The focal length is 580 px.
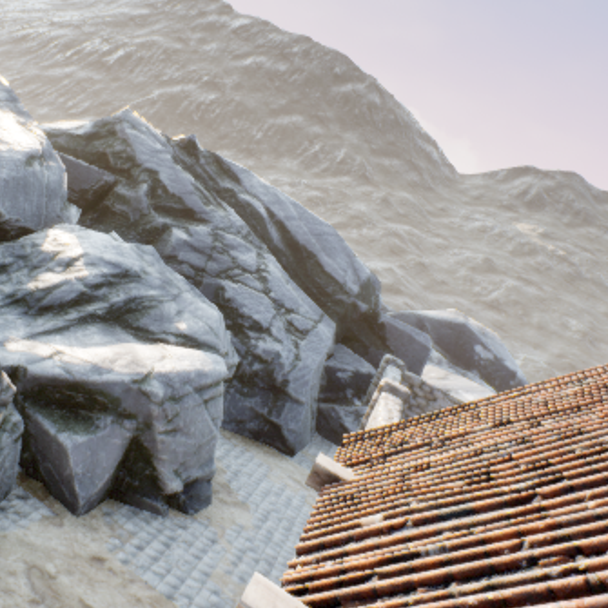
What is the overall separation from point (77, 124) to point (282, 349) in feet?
40.5

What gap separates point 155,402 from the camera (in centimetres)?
983

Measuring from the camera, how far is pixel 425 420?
8.15m

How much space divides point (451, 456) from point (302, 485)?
374 inches

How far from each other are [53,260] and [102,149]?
9.04 meters

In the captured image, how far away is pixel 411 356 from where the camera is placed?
2281cm

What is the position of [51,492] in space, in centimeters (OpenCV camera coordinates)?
(-396, 290, 909)

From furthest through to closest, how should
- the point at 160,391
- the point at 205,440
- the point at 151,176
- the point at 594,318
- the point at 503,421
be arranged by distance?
the point at 594,318 > the point at 151,176 > the point at 205,440 > the point at 160,391 > the point at 503,421

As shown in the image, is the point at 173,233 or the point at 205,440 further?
the point at 173,233

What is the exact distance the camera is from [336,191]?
263ft

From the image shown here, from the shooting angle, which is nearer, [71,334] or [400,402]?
[71,334]

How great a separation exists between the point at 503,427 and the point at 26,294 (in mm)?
8479

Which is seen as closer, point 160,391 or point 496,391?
point 160,391

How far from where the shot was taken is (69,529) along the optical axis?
339 inches

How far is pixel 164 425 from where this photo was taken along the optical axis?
10.1 m

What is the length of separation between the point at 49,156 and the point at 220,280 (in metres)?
6.07

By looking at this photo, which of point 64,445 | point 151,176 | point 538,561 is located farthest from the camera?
point 151,176

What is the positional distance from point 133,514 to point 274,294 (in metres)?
9.43

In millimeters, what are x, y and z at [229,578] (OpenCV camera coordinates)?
(-1250, 4172, 9765)

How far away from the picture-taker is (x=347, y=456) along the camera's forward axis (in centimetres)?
740

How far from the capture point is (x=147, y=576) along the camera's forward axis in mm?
8667

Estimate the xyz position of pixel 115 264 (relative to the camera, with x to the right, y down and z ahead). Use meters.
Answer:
(-4.31, -0.91, 12.73)

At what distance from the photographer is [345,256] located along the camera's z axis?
23.8 m
